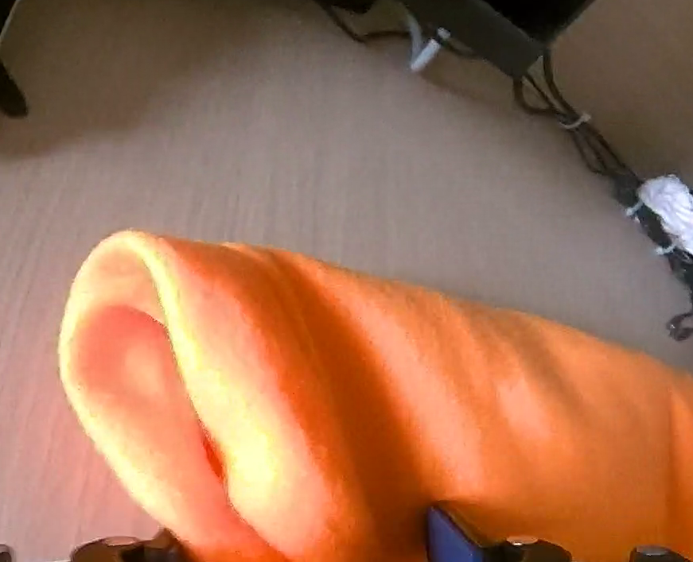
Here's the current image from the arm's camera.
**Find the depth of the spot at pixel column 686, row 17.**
Roughly 377 mm.

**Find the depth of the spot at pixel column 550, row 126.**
Roughly 445 mm.

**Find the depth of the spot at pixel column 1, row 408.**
Roughly 138 mm.

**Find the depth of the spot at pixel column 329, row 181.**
Roughly 259 mm.

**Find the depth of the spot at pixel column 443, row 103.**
Roughly 356 mm.

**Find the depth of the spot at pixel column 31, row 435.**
Roughly 139 mm.

